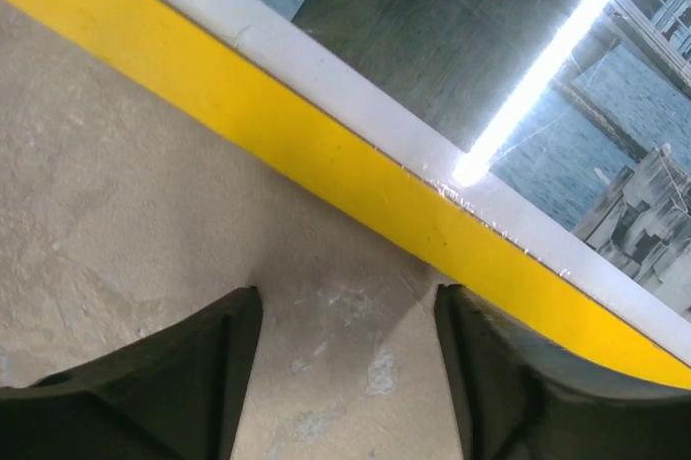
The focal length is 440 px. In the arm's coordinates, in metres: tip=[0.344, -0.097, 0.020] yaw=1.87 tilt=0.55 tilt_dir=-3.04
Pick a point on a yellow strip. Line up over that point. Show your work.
Yellow strip: at (95, 8)
Going straight down, the gripper lands at: (349, 285)
Gap right in the image ≈ -0.067 m
Gap up in the image ≈ 0.088 m
Image right, in the arm's axes = (cos(yaw), sin(yaw)) = (cos(1.87), sin(1.87)) = (-0.295, 0.956)
Image up, in the arm's axes = (-sin(yaw), cos(yaw)) = (-0.956, -0.295)
Move = gap right × image right + gap up × image up = -0.067 × (-0.295, 0.956) + 0.088 × (-0.956, -0.295) = (-0.064, -0.090) m
Goal = tip + move = (0.344, -0.097) + (-0.064, -0.090) = (0.280, -0.187) m
Distance to move = √((-0.064)² + (-0.090)²) = 0.110 m
Already lined up (within 0.02 m)? 0.110 ≥ 0.02, so no
